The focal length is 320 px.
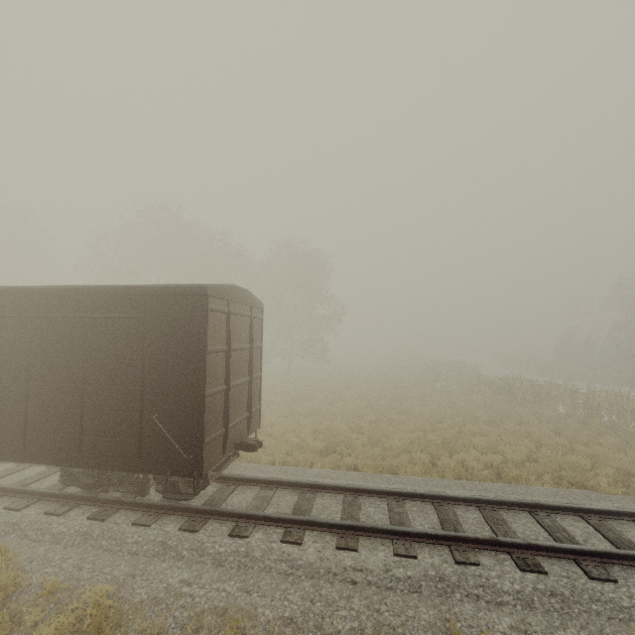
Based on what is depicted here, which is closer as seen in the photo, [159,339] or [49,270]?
[159,339]

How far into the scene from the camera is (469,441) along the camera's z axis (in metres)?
12.5

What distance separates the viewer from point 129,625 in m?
4.55

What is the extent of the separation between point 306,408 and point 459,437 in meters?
7.51

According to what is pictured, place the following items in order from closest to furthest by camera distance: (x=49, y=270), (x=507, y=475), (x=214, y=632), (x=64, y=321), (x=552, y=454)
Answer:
(x=214, y=632)
(x=64, y=321)
(x=507, y=475)
(x=552, y=454)
(x=49, y=270)

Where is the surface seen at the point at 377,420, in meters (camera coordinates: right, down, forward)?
(2.85, 4.87, 15.07)

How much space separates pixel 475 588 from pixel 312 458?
257 inches

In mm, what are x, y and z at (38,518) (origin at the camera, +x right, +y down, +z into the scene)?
(-5818, 4185, 6613)

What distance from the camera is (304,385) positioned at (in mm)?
25641

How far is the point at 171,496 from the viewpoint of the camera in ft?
19.7

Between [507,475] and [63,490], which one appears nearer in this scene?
[63,490]

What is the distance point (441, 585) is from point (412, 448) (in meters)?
6.93

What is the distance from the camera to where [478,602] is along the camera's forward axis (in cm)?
486

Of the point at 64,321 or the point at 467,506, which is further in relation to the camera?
the point at 467,506

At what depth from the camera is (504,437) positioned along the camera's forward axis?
13.3 meters

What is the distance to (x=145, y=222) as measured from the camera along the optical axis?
95.6 feet

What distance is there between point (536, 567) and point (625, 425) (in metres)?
14.7

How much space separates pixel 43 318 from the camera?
6.74m

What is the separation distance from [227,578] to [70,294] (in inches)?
244

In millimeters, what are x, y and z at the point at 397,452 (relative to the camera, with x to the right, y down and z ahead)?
(2860, 4849, 11367)

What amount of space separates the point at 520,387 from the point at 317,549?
20.6 m

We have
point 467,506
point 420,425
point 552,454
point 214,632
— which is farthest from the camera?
point 420,425

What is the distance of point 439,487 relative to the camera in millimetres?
8555
